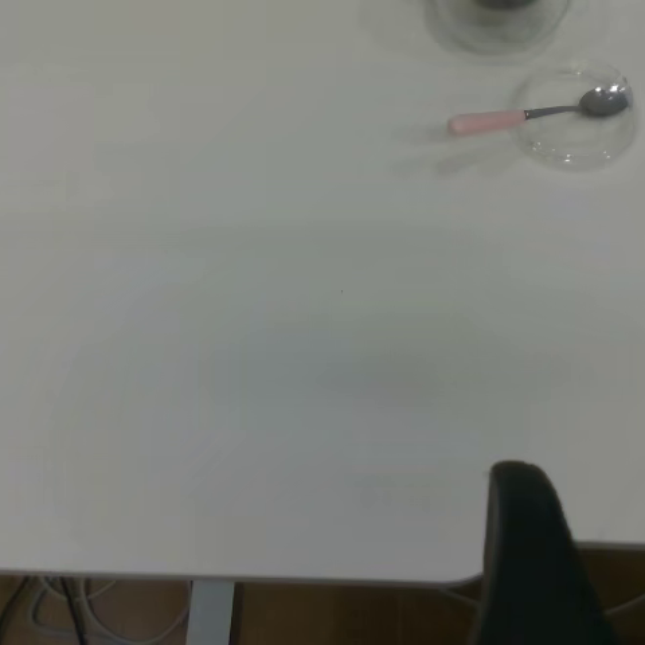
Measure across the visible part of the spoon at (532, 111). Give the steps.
Real size ≈ 12.7 cm
Edges: (450, 122), (628, 99)
Apparent size = √((628 - 450)² + (122 - 99)²) = 179 px
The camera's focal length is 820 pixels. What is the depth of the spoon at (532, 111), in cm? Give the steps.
Depth = focal length · real size / apparent size = 820 · 12.7 / 179 = 58.2 cm
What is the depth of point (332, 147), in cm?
57.6
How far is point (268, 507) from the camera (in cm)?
47.0
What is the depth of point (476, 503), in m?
0.47
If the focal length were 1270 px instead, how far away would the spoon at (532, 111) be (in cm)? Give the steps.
Depth = focal length · real size / apparent size = 1270 · 12.7 / 179 = 90.1 cm
